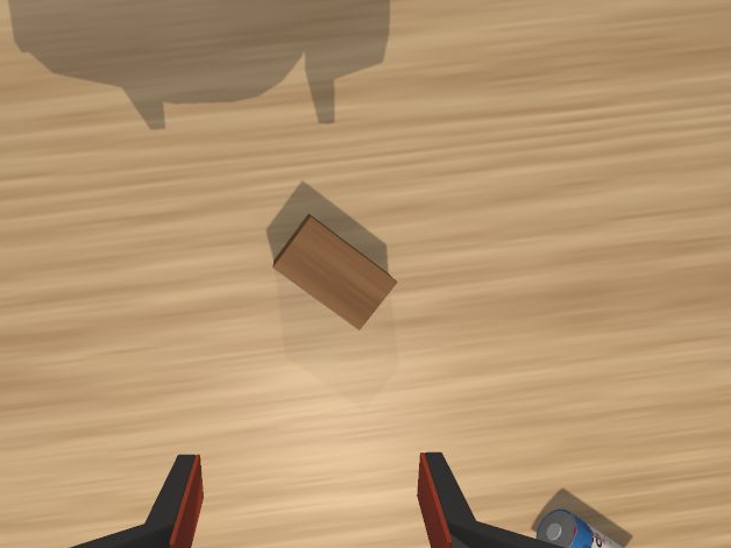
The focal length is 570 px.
Q1. Could you work out how far sideways the hand has to go to line up with the block? Reply in plain English.
A1. Just about 1.1 centimeters to the right.

Q2. wrist view, fingers at pixel column 94, row 163, up or down? Reply in plain English.
A2. Direction: up.

Q3. Find the offset of the battery from the fingertip point, expressed in the gripper frame. Reply in plain English.
A3. 14.2 centimeters to the right, 12.5 centimeters down and 10.4 centimeters forward, relative to the hand.

Q4. quick check: pixel column 94, row 163 left or right of the tool tip
Reply in plain English.
A4. Left!

Q5. Which direction along the image's vertical axis must the gripper shift to point at the block? Reply in plain English.
A5. It has to go up to point at the block.

Q6. How far must the jaws travel forward to reach the level of the block? Reply in plain English.
A6. Around 11.9 centimeters to go.

